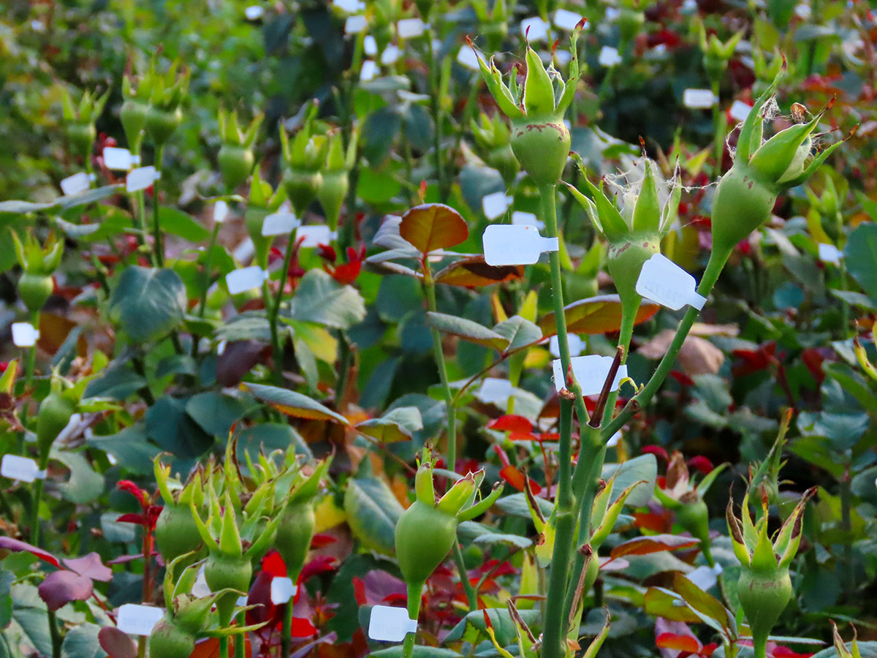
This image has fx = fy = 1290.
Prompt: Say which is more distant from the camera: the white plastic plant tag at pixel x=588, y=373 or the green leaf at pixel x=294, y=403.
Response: The green leaf.

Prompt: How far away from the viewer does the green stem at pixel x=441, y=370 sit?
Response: 605mm.

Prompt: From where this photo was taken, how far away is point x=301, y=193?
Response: 671mm.

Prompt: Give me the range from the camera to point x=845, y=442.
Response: 710mm.

